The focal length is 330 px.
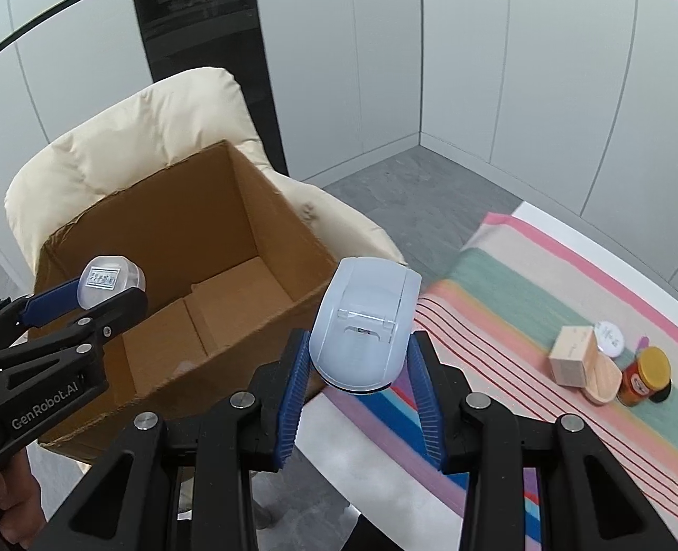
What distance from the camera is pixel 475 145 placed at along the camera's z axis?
4.217ft

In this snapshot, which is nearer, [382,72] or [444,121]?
[382,72]

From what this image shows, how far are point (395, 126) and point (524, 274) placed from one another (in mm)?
1222

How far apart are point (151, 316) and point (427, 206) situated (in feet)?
3.541

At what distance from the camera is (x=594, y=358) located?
0.906 ft

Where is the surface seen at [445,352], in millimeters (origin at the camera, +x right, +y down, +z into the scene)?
(124, 92, 361)

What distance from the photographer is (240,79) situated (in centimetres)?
88.7

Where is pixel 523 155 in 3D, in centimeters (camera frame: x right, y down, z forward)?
(74.6, -47.6, 109.6)

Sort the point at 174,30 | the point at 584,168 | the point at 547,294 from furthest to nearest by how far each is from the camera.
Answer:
1. the point at 584,168
2. the point at 174,30
3. the point at 547,294

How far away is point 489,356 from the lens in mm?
348

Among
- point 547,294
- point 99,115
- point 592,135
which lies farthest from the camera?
point 592,135

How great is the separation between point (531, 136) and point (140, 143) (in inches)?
50.04

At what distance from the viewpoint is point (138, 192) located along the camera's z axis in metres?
0.346

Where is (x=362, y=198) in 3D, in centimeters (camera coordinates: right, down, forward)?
(9.8, -32.2, 132.6)

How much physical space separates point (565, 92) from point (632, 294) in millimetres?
851

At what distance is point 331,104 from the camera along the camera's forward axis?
1.148 m

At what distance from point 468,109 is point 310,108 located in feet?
2.243

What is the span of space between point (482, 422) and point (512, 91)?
1.321 m

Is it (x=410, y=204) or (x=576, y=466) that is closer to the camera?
(x=576, y=466)

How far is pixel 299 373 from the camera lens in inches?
3.87

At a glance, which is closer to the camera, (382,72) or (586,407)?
(586,407)

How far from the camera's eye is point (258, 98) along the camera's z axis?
971mm

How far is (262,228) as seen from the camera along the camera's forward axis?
0.439 meters
